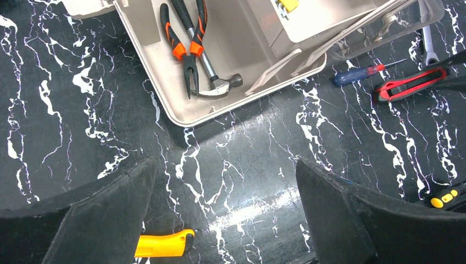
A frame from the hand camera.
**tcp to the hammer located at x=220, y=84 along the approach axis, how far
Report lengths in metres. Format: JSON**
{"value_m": 0.209}

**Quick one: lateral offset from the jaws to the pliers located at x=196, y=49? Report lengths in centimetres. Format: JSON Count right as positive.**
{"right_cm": -4.6}

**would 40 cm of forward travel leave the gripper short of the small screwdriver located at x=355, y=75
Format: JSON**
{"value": false}

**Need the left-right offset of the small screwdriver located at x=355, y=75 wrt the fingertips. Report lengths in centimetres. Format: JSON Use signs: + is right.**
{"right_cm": 22.7}

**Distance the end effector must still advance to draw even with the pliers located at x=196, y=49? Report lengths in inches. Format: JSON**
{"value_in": 9.4}

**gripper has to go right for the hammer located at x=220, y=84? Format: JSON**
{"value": false}

